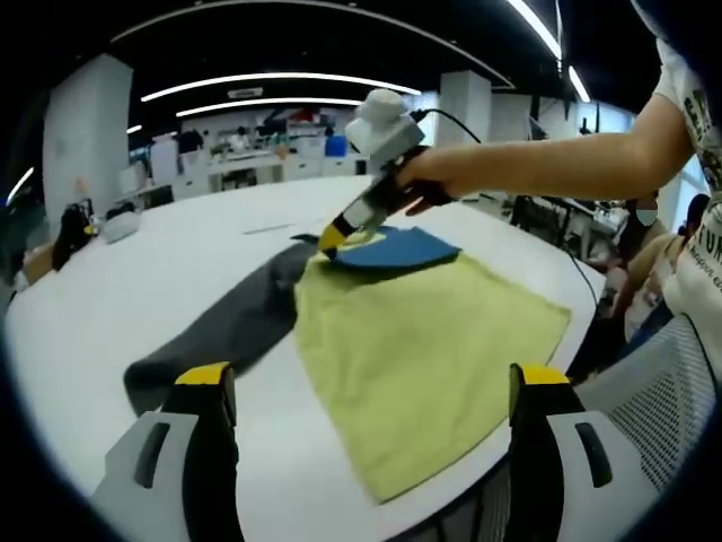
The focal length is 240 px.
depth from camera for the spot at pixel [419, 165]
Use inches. about 9.2 in
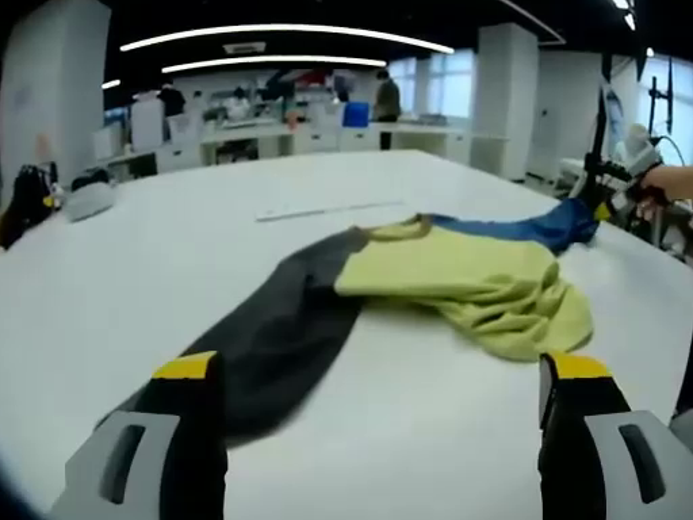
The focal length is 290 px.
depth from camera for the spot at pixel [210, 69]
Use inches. about 173.5 in
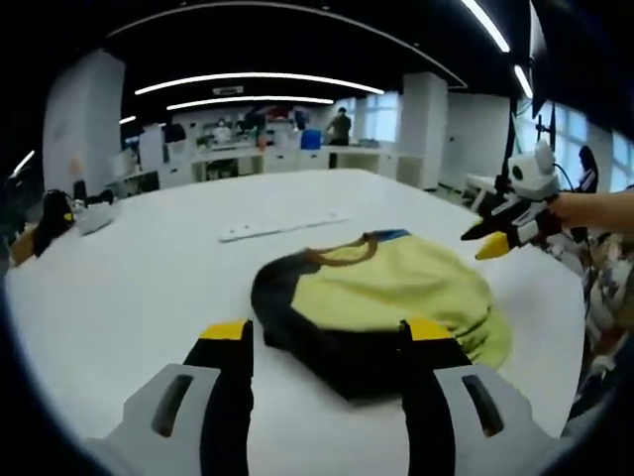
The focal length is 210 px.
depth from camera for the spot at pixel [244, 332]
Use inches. about 3.4 in
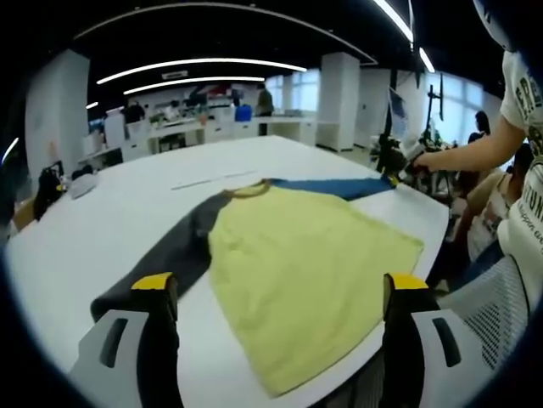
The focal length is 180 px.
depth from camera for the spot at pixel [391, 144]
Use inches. about 26.2 in
